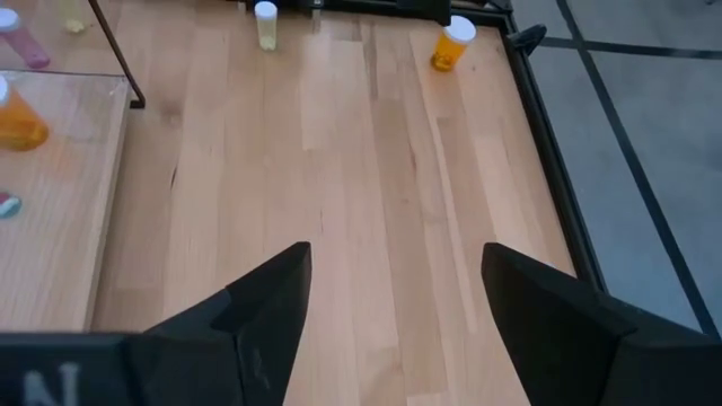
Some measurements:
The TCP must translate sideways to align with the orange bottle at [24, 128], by 32 centimetres left.
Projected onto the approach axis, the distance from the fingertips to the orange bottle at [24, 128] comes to 23 centimetres.
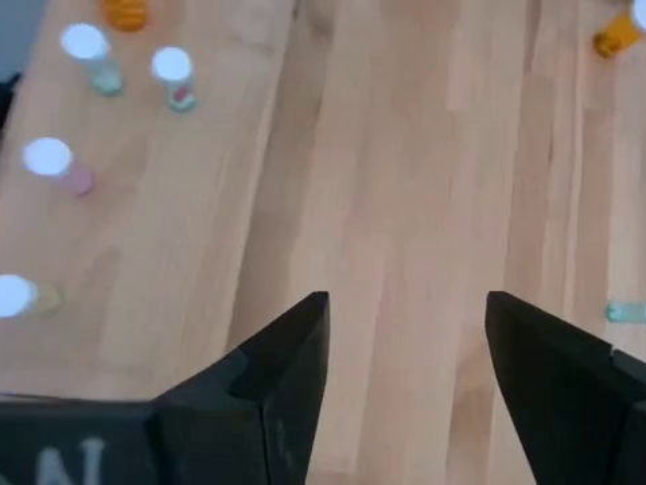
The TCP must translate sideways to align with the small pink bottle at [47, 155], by 22 centimetres left.
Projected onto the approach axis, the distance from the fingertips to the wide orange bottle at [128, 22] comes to 31 centimetres.
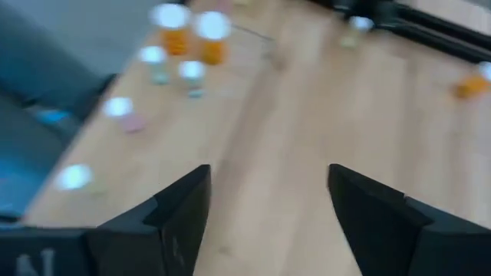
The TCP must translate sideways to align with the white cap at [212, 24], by 6 centimetres left.
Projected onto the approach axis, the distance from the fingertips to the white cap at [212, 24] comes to 30 centimetres.
